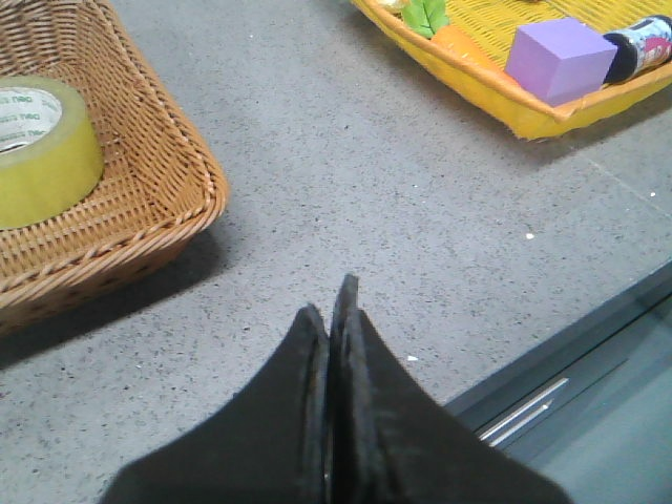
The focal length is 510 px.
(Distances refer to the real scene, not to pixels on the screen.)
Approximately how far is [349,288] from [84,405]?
225mm

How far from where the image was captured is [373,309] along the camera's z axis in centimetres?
32.9

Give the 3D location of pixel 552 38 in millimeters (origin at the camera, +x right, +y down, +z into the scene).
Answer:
(179, -158, 431)

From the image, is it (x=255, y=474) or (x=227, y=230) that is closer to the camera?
(x=255, y=474)

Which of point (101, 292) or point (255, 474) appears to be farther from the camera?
point (101, 292)

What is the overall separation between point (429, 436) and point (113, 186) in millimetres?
363

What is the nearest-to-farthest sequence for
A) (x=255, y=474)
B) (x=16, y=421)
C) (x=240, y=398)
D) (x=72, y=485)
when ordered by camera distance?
(x=255, y=474) → (x=240, y=398) → (x=72, y=485) → (x=16, y=421)

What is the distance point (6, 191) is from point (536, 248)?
353mm

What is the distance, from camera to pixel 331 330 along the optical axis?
0.392 ft

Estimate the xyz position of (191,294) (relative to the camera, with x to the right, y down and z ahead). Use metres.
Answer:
(-0.094, 0.042, 0.333)

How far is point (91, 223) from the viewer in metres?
0.353

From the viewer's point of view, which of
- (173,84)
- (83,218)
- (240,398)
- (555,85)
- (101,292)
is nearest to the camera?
(240,398)

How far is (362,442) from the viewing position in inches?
2.74

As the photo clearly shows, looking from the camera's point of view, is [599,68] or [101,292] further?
[599,68]

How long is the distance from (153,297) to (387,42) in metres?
0.379

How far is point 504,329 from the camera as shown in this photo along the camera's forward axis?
32.2 centimetres

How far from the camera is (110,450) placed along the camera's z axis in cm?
26.7

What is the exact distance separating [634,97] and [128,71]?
0.401 m

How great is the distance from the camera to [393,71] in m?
0.522

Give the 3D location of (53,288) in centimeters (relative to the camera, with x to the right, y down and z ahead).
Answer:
(-14.1, 3.0, 25.8)

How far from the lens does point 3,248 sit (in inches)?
13.34

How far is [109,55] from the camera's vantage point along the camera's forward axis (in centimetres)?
42.6

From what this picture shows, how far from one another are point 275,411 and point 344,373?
22 mm
